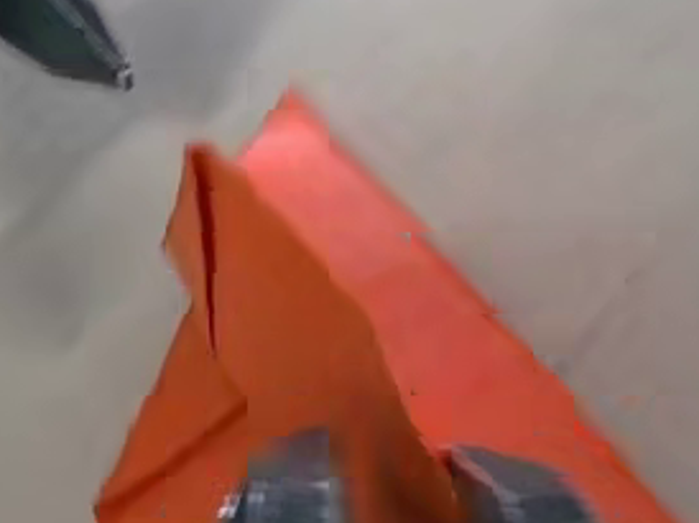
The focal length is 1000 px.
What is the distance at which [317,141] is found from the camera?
20.6 cm

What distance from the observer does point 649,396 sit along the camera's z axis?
132mm

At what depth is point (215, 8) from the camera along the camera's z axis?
27.2 centimetres

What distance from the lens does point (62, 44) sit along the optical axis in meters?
0.238

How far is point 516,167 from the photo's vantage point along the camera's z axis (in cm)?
17.2

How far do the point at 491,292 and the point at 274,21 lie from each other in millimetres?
119

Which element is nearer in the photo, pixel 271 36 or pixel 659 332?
pixel 659 332

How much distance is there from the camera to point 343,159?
20.0 centimetres

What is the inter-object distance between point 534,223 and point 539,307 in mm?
17

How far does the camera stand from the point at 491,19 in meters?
0.202

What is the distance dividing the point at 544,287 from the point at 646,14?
57 millimetres

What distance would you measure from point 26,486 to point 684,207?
0.132 meters

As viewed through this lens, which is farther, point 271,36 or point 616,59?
point 271,36

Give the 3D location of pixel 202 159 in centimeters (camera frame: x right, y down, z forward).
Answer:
(-2.2, -1.5, 15.3)

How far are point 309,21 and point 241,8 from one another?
3.2cm

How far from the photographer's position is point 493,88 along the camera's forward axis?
188mm

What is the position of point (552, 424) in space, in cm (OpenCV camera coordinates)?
(2.7, 2.2, 13.5)

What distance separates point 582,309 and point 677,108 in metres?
0.038

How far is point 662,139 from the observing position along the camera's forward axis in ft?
0.518

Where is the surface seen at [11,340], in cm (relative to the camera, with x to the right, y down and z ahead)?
(-7.8, 1.8, 22.9)
